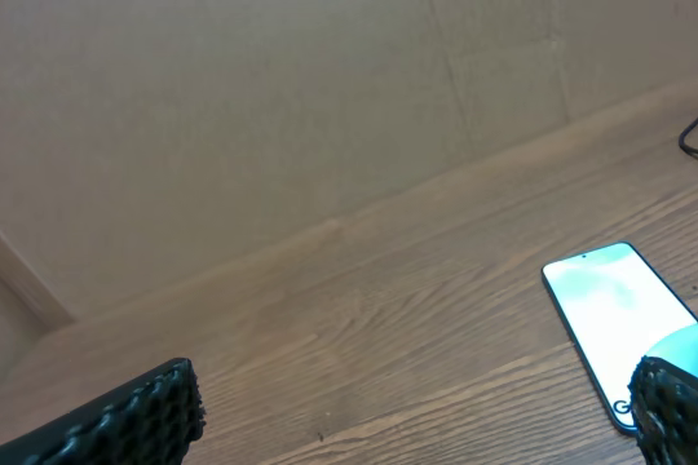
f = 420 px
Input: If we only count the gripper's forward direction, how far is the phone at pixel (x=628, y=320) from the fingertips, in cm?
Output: Looks like 15.8 cm.
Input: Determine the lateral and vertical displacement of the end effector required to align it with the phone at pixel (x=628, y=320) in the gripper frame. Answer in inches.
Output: It's 6.1 in to the right and 4.2 in down.
